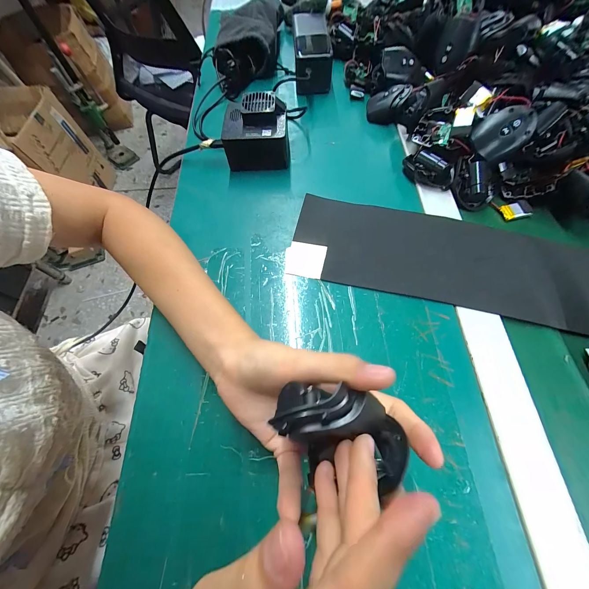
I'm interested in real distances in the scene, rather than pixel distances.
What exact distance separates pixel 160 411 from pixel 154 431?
0.016 m

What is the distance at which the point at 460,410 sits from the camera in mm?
219

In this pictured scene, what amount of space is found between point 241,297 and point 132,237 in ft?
0.377

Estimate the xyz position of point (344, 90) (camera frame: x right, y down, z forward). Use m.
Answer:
(0.079, -0.324, 0.414)

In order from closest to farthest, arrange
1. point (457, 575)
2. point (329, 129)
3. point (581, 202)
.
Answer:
point (457, 575)
point (581, 202)
point (329, 129)

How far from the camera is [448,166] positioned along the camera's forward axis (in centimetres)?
30.2

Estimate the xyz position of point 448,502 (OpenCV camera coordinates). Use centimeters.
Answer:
(11.4, 15.4, 19.4)

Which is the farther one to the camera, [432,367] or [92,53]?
[92,53]

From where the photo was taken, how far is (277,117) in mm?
323

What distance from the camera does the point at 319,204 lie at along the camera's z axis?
0.310 meters

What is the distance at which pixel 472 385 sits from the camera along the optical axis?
0.227 m

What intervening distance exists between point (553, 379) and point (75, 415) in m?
0.451

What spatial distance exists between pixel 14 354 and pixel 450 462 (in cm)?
34.6

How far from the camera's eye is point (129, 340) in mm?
410

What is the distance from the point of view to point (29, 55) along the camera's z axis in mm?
1052

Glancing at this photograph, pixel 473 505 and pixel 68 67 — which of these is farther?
pixel 68 67

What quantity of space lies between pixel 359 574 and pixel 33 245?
0.938 ft

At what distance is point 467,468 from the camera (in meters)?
0.202

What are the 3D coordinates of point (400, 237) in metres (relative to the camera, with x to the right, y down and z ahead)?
(0.114, -0.062, 0.282)

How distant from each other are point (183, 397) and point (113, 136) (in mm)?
1645

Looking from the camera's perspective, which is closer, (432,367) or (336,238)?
(432,367)

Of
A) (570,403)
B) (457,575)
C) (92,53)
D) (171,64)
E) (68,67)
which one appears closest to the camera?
(457,575)

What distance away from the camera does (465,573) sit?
0.582 ft
